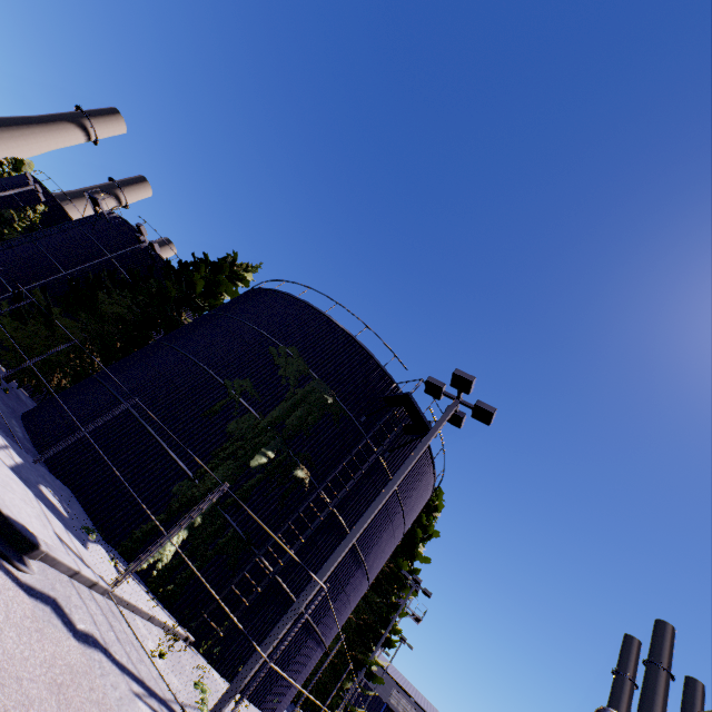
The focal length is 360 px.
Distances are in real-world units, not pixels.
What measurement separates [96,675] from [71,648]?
21.5 inches

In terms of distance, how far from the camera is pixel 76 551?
295 inches

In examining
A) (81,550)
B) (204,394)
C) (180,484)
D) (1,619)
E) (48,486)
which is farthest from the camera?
(204,394)

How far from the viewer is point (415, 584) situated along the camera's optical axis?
82.1ft

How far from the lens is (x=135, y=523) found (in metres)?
11.4

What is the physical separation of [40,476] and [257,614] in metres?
8.09

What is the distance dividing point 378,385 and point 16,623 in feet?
45.4

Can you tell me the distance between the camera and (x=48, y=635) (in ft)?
16.1

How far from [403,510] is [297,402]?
26.1ft

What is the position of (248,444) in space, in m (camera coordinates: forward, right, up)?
(13.56, -4.09, -3.37)

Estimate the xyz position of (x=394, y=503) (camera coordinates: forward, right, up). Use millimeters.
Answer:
(17062, 1840, -7065)

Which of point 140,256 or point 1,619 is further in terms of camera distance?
point 140,256

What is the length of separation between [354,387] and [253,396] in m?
4.53

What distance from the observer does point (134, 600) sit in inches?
331

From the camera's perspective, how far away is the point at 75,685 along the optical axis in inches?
181

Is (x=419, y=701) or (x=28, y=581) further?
(x=419, y=701)

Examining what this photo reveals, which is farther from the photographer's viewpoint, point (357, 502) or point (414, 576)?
point (414, 576)

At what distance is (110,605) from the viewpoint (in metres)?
7.43

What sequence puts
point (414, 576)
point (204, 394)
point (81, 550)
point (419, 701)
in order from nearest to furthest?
1. point (81, 550)
2. point (204, 394)
3. point (414, 576)
4. point (419, 701)

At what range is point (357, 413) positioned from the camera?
16.1 m

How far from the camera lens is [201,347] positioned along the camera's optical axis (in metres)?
16.3

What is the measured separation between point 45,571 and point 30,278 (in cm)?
2626

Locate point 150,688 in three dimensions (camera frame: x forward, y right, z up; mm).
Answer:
(6164, -3554, -5750)
